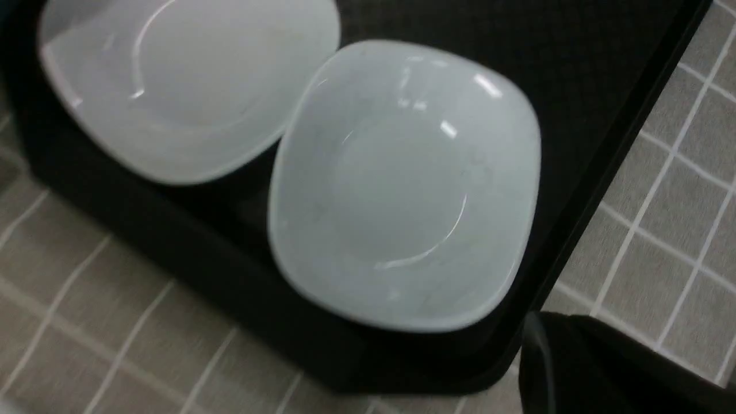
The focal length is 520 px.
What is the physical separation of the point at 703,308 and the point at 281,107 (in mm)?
246

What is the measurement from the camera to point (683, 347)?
27.3 centimetres

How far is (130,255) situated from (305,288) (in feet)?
0.30

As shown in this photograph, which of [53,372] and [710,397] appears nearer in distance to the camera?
[710,397]

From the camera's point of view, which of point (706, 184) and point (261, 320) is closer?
point (261, 320)

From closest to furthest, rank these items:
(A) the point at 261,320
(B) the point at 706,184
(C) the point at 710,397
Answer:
1. (C) the point at 710,397
2. (A) the point at 261,320
3. (B) the point at 706,184

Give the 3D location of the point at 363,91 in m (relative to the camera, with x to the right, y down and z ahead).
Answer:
(-0.004, -0.064, 0.273)

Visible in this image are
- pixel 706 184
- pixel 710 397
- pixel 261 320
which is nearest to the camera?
pixel 710 397

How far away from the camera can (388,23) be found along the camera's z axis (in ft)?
0.95

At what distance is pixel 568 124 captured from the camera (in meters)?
0.29

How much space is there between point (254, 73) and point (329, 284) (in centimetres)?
12.0

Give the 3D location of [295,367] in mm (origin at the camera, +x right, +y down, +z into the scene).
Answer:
(-36, 75, 252)

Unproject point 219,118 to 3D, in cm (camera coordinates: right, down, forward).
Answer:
(-7.8, -5.0, 27.2)

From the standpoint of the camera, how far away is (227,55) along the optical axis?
27.7 centimetres

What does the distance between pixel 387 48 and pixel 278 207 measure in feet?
0.33

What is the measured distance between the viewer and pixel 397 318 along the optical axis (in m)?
0.24

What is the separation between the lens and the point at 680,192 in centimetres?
28.8

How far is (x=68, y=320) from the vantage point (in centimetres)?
25.1

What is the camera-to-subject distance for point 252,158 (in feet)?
0.88

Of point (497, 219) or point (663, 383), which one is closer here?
point (663, 383)

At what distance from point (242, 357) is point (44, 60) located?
0.17 meters

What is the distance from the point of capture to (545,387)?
81mm

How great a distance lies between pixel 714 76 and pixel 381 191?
207 millimetres
